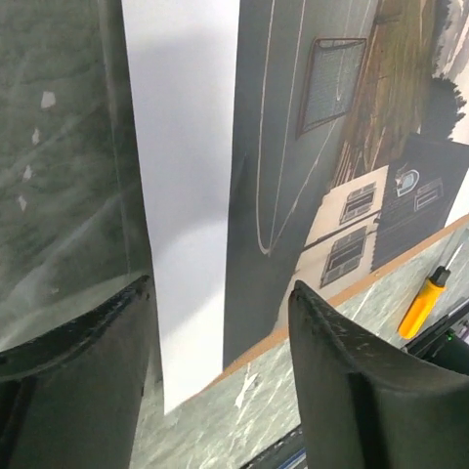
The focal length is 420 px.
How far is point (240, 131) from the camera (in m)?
0.148
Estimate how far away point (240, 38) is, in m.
0.128
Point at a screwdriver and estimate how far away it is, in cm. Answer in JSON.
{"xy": [431, 290], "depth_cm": 40.0}
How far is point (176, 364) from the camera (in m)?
0.203
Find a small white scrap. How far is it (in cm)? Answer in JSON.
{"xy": [49, 98], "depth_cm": 10.6}
